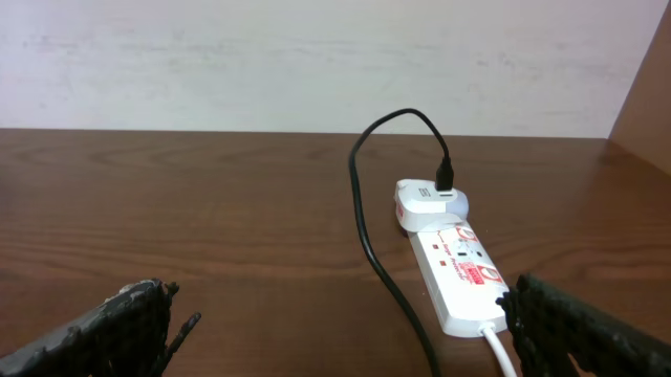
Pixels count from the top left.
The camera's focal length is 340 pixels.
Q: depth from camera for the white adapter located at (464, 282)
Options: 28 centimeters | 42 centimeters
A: 28 centimeters
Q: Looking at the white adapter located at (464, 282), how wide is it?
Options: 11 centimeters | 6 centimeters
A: 6 centimeters
